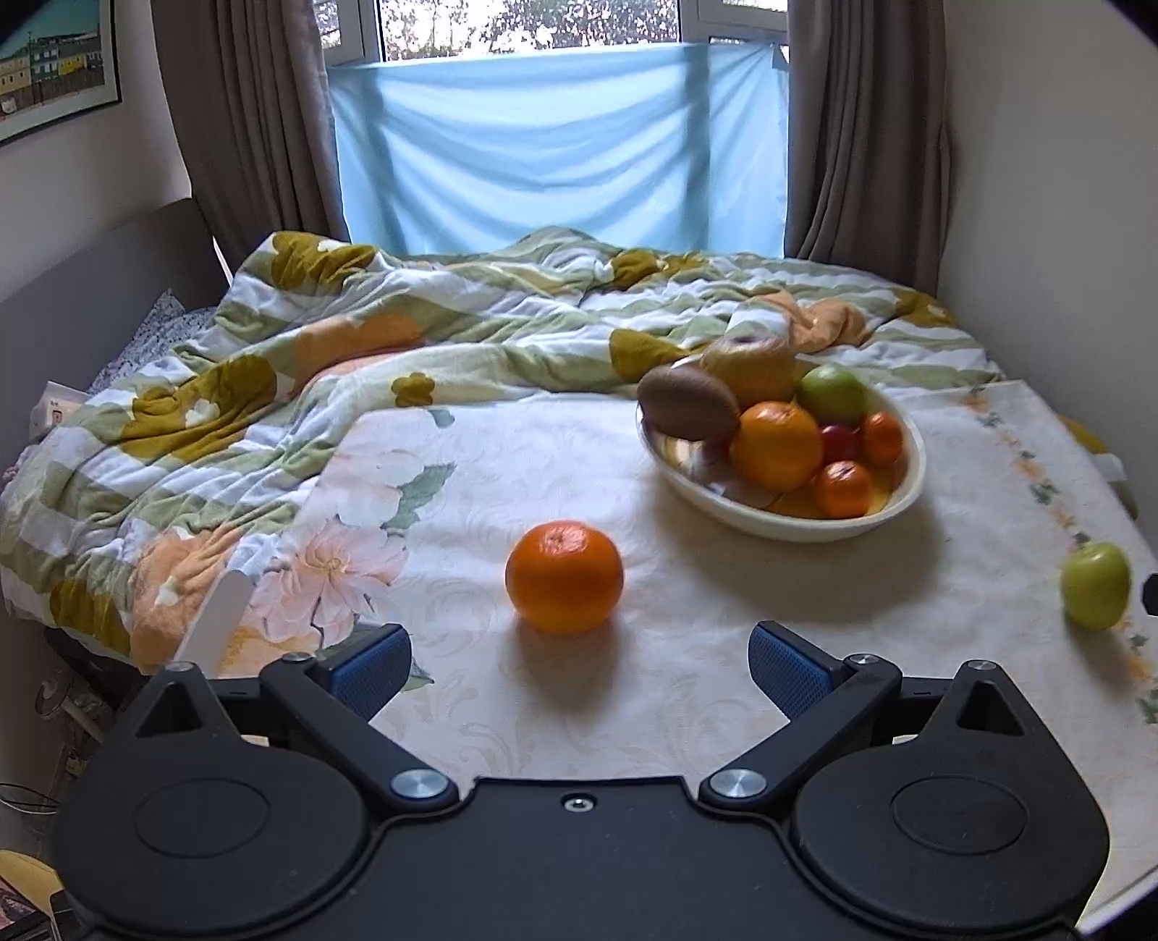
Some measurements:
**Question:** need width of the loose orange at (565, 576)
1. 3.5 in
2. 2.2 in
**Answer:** 2

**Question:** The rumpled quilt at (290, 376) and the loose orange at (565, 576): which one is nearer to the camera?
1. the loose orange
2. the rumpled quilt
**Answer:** 1

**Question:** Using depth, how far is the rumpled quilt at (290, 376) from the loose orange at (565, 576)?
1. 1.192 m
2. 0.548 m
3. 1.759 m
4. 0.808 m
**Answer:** 4

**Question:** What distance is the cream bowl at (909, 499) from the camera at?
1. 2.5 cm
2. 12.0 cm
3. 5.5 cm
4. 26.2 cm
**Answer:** 4

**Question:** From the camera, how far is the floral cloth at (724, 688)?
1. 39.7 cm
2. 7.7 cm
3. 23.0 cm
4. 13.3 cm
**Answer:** 3

